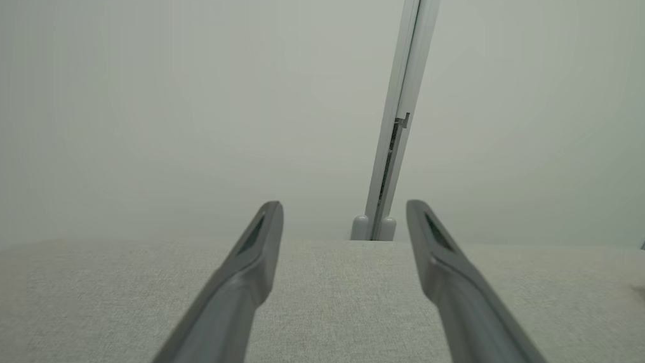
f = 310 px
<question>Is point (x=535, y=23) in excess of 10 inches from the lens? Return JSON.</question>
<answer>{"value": true}</answer>
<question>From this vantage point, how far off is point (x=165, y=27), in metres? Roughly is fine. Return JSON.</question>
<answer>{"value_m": 0.57}</answer>
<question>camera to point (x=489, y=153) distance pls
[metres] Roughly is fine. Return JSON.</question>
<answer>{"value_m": 0.72}</answer>
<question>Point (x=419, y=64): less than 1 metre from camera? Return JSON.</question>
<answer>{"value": true}</answer>
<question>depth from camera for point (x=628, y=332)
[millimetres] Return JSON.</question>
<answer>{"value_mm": 286}</answer>
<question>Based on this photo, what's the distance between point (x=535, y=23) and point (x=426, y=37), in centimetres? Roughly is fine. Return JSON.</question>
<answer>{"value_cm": 25}</answer>
